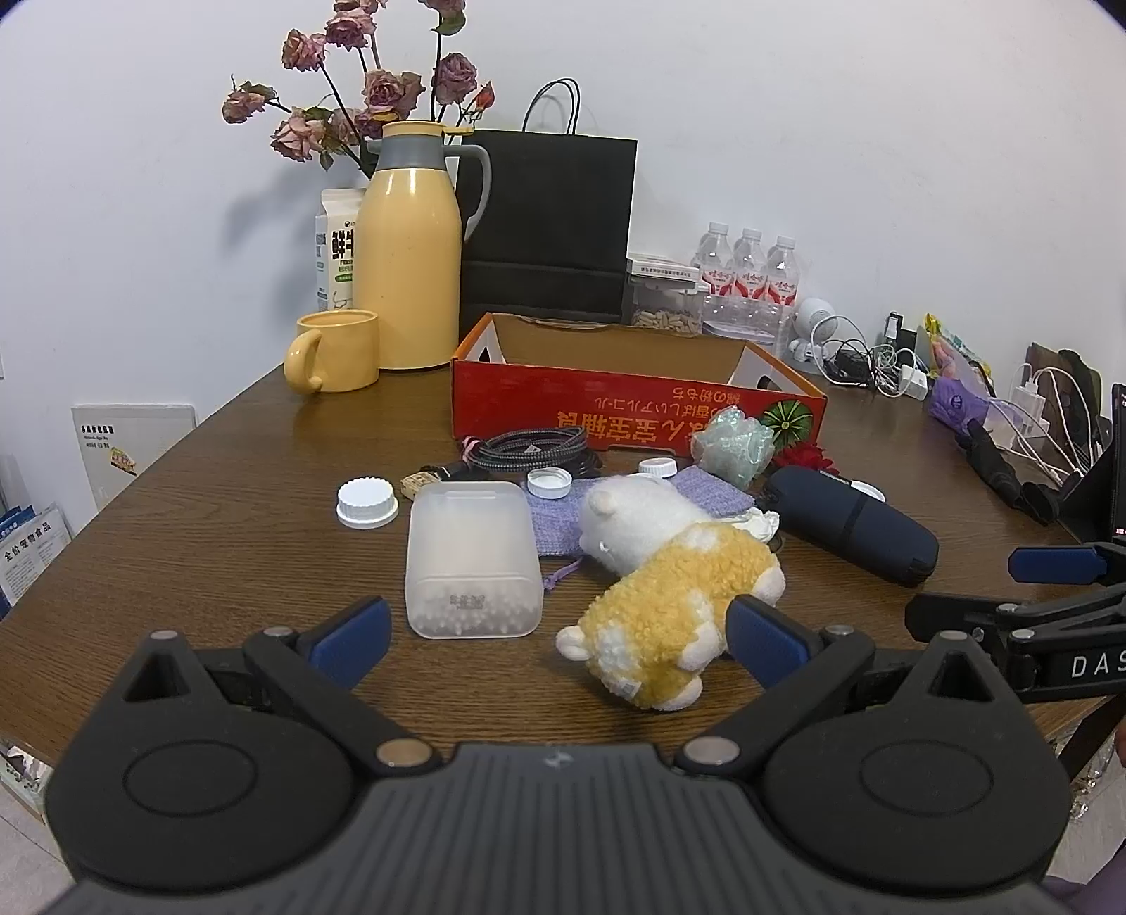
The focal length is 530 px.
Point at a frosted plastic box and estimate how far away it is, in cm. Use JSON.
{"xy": [473, 557], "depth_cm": 24.1}
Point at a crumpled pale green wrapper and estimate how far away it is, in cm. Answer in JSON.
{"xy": [732, 447], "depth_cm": 37.8}
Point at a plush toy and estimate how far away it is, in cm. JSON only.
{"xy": [669, 592], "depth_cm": 20.2}
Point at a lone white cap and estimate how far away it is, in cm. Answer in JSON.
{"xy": [368, 500], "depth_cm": 31.3}
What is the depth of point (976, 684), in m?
0.066
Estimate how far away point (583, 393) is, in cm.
42.0
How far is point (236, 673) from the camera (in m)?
0.079
